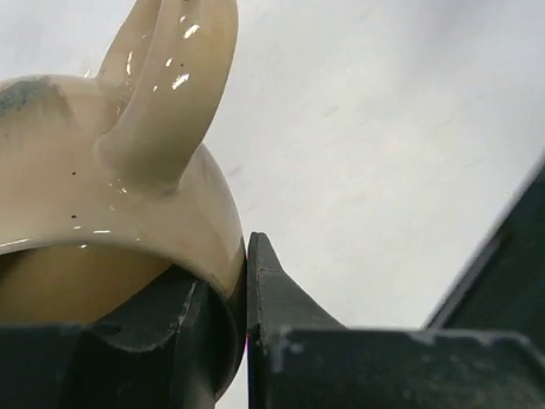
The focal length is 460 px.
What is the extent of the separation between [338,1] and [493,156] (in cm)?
19.4

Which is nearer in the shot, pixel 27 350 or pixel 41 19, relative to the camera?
pixel 27 350

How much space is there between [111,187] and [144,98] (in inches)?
0.87

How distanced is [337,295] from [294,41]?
20.4cm

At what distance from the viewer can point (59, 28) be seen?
0.984 feet

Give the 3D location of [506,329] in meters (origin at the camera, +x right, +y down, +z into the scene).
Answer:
(0.215, 0.115, 0.439)

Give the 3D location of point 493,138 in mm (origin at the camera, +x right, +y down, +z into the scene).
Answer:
(195, -59, 414)

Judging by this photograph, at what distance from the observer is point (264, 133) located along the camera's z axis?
35.1 cm

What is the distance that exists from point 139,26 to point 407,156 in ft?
1.05

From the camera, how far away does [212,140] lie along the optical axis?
34.0 centimetres

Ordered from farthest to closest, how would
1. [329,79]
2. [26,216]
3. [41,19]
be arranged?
[329,79]
[41,19]
[26,216]

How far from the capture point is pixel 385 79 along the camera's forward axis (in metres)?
0.38

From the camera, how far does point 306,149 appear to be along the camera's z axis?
362 millimetres

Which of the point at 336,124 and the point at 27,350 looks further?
the point at 336,124

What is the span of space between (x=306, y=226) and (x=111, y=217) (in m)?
0.28

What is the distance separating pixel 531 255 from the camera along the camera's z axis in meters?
0.44

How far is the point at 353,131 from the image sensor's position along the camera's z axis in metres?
0.37

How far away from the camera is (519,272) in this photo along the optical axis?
1.436ft

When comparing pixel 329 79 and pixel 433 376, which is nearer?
pixel 433 376

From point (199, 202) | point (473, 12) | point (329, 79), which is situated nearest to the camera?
point (199, 202)

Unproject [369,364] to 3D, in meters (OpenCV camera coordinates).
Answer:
(0.007, 0.011, 0.033)

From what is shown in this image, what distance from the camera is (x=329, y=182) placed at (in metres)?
0.37
